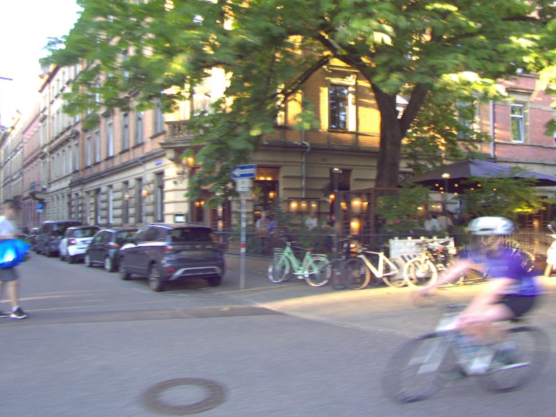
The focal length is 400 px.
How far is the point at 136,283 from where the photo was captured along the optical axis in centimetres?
951

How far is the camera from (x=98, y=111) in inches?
288

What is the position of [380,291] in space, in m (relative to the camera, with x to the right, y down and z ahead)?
(2.15, 1.68, 8.50)

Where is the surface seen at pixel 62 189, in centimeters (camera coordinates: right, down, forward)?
(-1816, -155, 3222)

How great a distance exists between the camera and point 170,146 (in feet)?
50.9

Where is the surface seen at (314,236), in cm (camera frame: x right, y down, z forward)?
(97, 72, 1067)

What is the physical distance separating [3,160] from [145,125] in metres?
61.4

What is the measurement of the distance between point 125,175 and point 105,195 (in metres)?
3.94

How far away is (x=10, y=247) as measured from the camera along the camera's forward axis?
19.8ft

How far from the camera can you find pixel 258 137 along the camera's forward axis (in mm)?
13303

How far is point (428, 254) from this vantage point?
1000 centimetres

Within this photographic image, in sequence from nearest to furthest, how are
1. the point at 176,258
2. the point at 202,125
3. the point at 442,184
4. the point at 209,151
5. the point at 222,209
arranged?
1. the point at 176,258
2. the point at 202,125
3. the point at 209,151
4. the point at 222,209
5. the point at 442,184

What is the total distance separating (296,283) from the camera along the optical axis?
9.43 meters

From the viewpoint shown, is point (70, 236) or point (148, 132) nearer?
point (70, 236)

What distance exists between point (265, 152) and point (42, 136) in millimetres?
32572

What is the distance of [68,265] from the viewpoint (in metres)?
13.8

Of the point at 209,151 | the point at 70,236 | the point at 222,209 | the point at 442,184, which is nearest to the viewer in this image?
the point at 209,151

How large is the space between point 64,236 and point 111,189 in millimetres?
6683

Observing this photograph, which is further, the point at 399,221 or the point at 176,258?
the point at 399,221

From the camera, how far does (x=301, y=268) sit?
9.89 m

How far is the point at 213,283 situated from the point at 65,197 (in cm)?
2771

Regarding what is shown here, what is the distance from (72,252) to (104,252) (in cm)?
346

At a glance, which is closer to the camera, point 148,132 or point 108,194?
point 148,132
